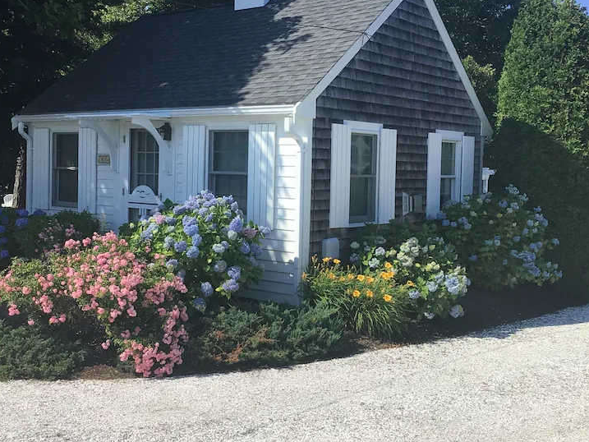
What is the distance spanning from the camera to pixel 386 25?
10.9 m

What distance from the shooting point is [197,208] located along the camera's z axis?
28.7 feet

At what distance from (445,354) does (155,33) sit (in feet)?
29.2

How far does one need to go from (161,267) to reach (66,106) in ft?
19.1

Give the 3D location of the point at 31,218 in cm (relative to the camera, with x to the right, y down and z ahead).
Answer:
(-401, -3, 1073)

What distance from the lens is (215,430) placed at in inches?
217

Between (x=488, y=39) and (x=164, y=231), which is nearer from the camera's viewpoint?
(x=164, y=231)

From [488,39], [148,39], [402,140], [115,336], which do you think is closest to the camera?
[115,336]

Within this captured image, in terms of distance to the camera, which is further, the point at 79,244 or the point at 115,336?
the point at 79,244

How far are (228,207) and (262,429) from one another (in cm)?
371

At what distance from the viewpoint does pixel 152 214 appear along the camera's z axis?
10920 millimetres

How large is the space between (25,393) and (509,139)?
9.21m

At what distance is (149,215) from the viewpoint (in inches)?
429

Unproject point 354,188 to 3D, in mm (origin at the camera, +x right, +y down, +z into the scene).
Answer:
(876, -478, 10549)

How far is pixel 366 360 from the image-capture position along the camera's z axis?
25.9 ft

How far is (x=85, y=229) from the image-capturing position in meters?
11.0

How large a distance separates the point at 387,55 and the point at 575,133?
3440 millimetres

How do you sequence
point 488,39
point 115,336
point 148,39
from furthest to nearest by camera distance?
1. point 488,39
2. point 148,39
3. point 115,336

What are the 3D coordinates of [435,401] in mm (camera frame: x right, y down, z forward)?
(1260, 1612, 6535)

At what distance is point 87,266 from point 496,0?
2600 centimetres

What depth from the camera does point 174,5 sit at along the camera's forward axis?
67.2 feet

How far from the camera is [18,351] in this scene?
22.8ft
